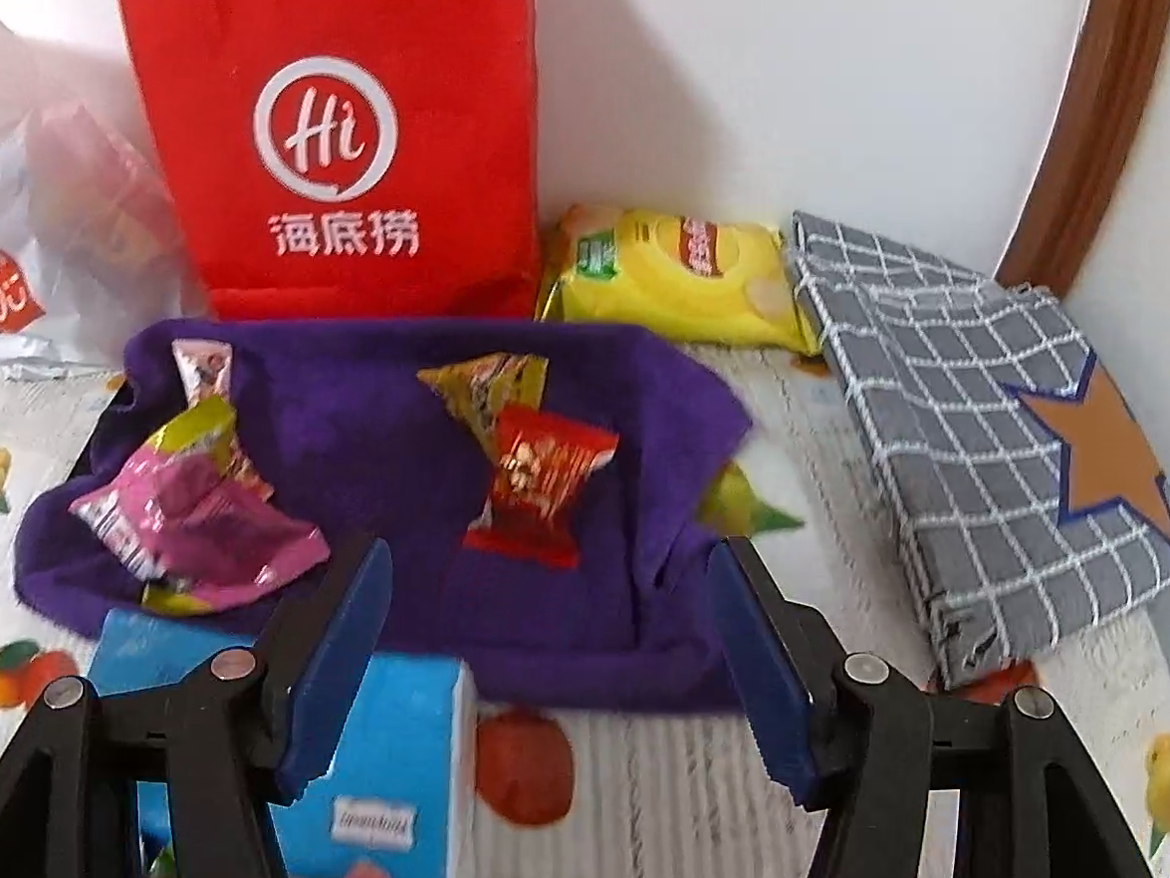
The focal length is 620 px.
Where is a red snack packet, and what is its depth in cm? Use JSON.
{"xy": [546, 458], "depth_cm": 27.6}
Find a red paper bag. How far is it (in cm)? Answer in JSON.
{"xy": [341, 76], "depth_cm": 26.8}
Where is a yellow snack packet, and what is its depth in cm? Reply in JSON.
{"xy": [479, 387], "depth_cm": 30.2}
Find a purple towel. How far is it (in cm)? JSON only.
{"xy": [351, 440], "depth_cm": 33.2}
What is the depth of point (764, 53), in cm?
35.8
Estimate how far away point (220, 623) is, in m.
0.244
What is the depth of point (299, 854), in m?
0.138
